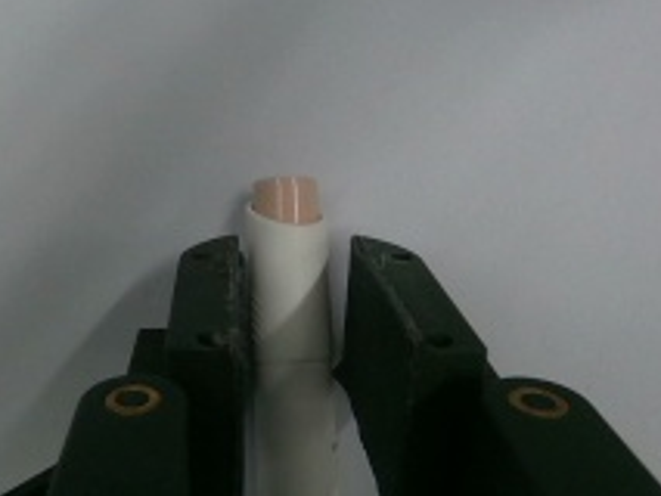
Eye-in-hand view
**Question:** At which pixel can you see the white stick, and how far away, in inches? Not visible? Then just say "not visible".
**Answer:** (287, 342), 3.7 inches

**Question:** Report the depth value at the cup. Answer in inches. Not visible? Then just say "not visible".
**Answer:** not visible

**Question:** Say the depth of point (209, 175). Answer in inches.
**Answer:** 4.6 inches

